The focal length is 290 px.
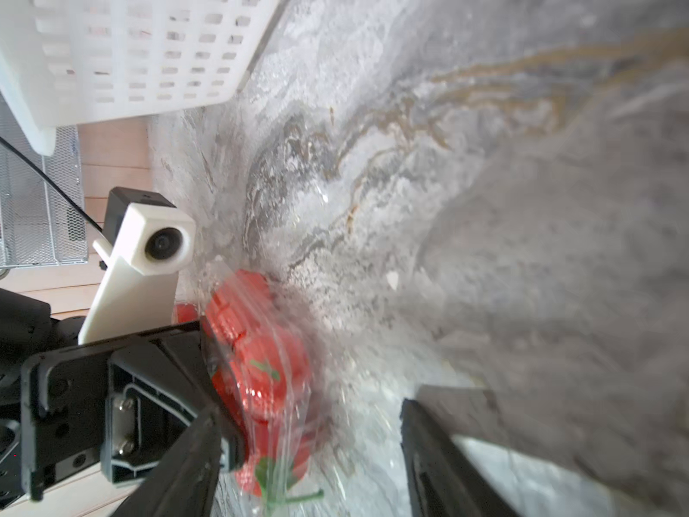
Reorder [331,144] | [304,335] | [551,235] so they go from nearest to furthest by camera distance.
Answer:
1. [551,235]
2. [331,144]
3. [304,335]

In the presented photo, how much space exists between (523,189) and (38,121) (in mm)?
188

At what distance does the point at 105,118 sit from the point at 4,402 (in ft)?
0.602

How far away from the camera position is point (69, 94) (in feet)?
0.381

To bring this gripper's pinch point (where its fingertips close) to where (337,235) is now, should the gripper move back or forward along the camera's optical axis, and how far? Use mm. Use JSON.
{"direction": "forward", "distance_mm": 27}

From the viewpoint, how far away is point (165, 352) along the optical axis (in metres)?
0.154

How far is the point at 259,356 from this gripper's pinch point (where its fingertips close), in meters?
0.041

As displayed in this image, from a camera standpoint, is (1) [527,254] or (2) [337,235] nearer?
(1) [527,254]

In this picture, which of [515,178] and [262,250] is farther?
[262,250]

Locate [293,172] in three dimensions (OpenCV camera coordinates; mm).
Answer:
(-27, -41, 146)

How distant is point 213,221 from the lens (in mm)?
261

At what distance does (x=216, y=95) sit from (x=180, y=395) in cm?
16.0

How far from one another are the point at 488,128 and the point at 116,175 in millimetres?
795

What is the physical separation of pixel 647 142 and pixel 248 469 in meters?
0.158

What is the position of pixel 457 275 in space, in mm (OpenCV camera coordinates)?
(31, 4, 84)

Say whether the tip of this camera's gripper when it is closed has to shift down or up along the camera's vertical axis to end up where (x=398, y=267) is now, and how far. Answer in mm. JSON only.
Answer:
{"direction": "up", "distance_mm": 47}

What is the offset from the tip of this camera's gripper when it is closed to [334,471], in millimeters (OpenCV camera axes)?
(4, 45, 44)

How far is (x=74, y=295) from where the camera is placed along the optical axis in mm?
579

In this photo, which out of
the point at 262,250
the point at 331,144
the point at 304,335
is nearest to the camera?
the point at 331,144

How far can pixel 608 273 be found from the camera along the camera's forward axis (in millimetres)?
61

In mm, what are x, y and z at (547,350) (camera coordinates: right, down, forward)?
(45, 19, 70)

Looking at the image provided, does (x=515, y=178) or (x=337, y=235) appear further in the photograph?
(x=337, y=235)

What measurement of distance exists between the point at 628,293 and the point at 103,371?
0.651 ft

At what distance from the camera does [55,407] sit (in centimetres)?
12.2

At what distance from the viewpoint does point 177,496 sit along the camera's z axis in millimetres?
58

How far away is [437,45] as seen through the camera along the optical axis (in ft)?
0.269

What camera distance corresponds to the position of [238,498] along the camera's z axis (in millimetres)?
273
